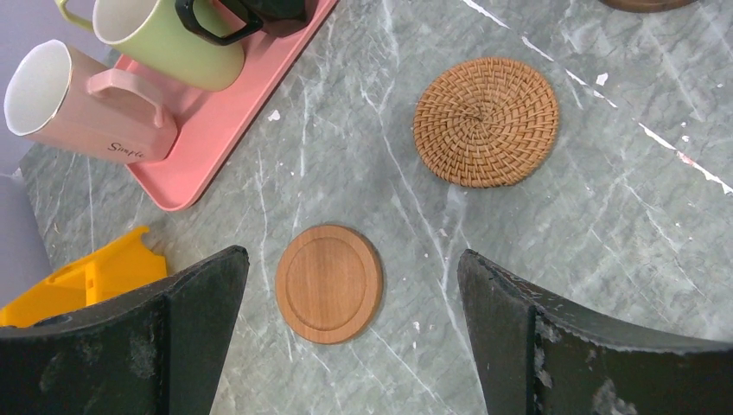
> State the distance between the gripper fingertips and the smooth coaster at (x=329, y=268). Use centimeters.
Roughly 14 centimeters.
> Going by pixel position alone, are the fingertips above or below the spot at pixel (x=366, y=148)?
Below.
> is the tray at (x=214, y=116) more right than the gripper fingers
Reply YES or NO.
NO.
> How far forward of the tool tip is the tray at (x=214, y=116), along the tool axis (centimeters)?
Roughly 22 centimeters.
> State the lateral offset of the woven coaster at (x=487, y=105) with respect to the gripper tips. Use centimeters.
9 centimeters to the right.
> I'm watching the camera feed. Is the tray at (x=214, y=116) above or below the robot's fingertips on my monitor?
Above.
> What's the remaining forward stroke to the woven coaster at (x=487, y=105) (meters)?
Roughly 0.14 meters.
